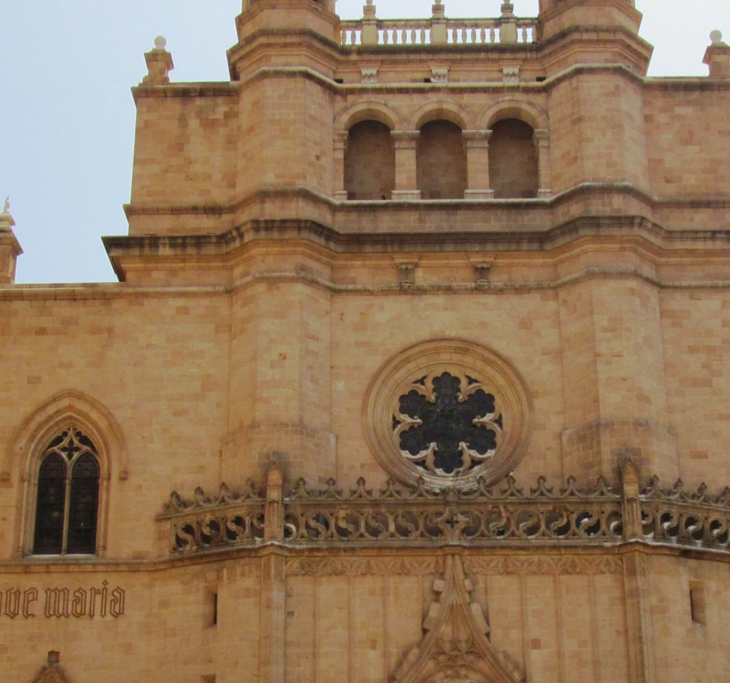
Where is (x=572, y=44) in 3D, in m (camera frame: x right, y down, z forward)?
(4.18, -5.94, 29.22)

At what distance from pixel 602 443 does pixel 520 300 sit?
3.55m

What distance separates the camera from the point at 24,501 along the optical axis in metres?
25.8

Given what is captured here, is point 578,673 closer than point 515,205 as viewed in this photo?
Yes

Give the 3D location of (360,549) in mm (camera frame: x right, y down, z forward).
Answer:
(-78, 3495, 24024)

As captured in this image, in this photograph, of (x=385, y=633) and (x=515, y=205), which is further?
(x=515, y=205)

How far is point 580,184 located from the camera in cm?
2742

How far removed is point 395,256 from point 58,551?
8295 mm

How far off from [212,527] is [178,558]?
0.79 m

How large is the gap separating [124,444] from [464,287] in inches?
274

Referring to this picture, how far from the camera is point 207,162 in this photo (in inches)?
1134

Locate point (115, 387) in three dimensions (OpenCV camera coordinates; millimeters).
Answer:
(-4590, 857, 26628)

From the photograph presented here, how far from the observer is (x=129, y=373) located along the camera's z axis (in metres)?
26.7

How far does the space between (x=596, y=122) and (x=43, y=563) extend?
43.7 feet

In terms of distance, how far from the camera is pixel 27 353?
26.9 m

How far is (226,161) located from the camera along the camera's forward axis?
28819 millimetres

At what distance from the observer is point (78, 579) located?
25044 millimetres

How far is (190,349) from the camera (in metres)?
26.8

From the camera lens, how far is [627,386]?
25.5 meters

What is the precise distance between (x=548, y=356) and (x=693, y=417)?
289 centimetres
